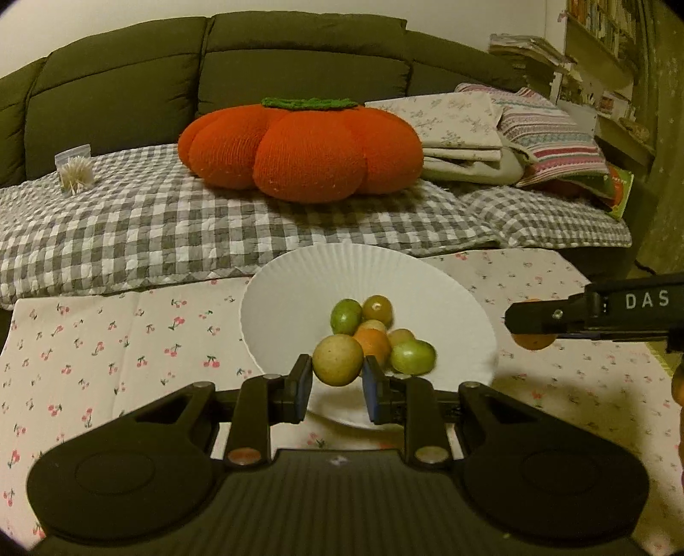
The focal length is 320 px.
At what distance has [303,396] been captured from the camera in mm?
116

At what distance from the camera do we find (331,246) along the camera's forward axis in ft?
1.073

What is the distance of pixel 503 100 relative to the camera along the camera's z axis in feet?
1.932

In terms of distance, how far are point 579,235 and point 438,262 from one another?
395mm

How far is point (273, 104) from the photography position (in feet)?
1.255

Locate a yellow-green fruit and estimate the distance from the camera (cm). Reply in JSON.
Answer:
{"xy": [338, 359], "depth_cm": 14.0}

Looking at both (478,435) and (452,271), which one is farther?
(452,271)

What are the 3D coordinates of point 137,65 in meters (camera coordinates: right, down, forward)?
(-0.532, -0.587, 0.559)

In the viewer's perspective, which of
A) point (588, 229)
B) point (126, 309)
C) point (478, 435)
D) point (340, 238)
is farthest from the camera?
point (588, 229)

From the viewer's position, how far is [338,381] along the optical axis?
0.140 metres

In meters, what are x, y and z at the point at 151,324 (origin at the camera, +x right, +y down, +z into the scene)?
(-0.181, 0.036, 0.270)

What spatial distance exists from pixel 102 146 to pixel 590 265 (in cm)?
122.2

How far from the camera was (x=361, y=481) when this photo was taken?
0.053 m

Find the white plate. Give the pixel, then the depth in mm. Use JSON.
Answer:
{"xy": [299, 274], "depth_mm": 295}

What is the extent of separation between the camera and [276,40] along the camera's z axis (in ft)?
2.136

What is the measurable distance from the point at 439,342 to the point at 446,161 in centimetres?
43.4

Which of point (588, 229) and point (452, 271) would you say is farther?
point (588, 229)

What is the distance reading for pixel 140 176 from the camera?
429mm

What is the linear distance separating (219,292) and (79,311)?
0.170 meters
